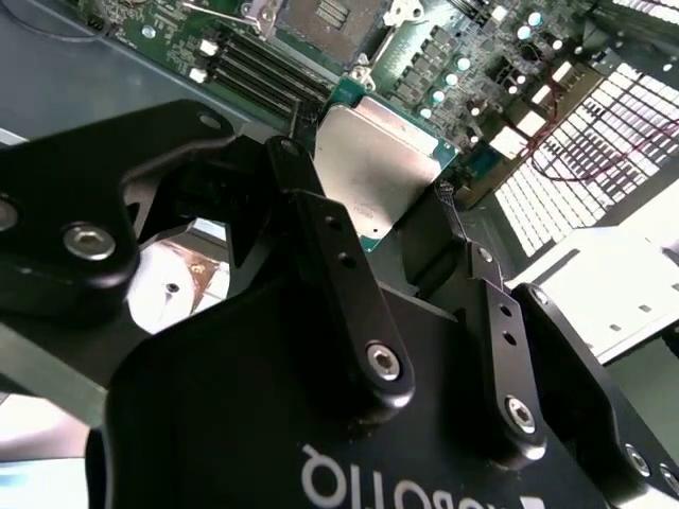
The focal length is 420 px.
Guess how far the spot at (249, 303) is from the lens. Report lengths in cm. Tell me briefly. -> It's 7.5 cm away.
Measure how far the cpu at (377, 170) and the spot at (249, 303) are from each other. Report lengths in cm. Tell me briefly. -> It comes to 9.0 cm.
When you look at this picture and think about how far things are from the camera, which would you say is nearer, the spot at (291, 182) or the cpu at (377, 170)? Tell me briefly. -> Pretty sure it's the spot at (291, 182).
